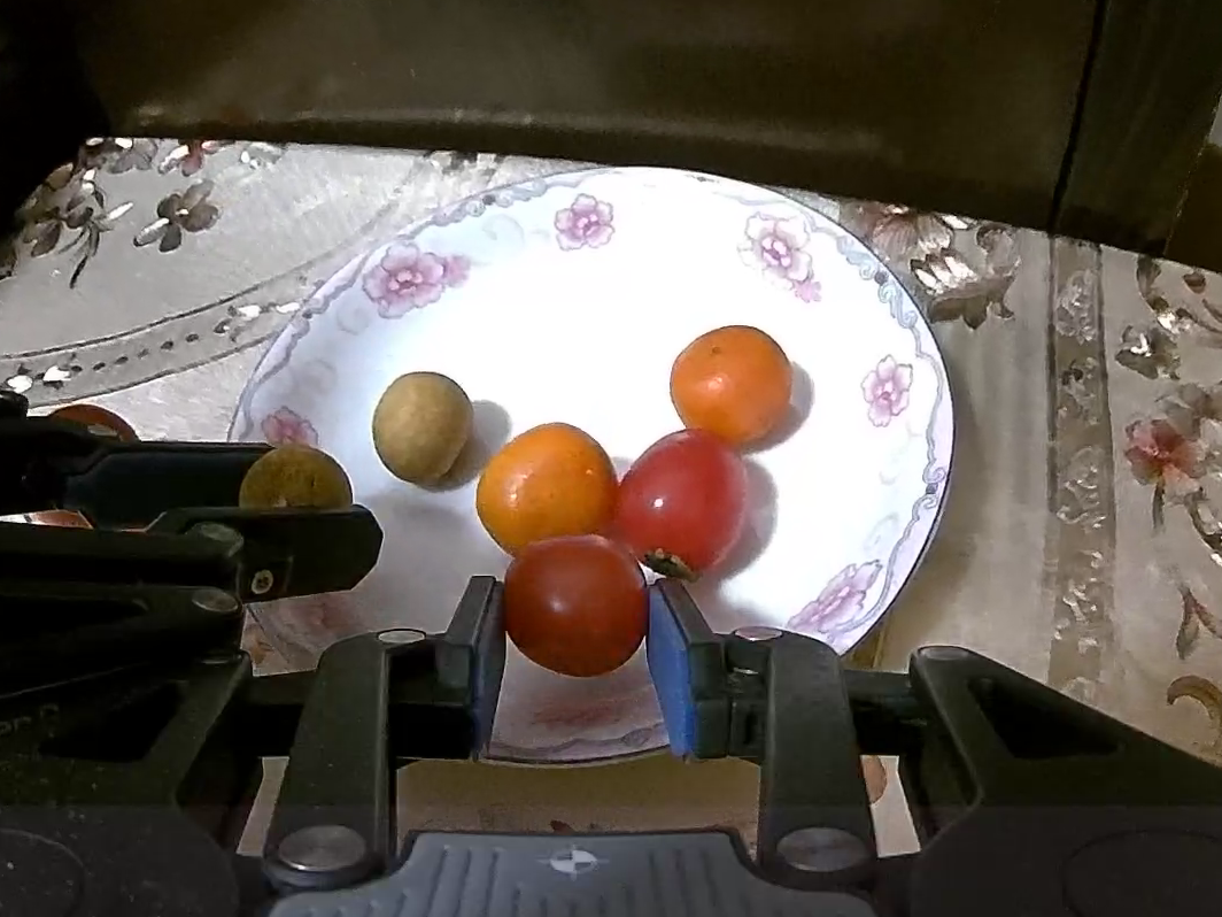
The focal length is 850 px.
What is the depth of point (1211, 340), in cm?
21.9
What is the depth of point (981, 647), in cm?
17.6
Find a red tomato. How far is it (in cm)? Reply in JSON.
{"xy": [574, 603], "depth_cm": 13.0}
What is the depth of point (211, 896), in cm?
4.8
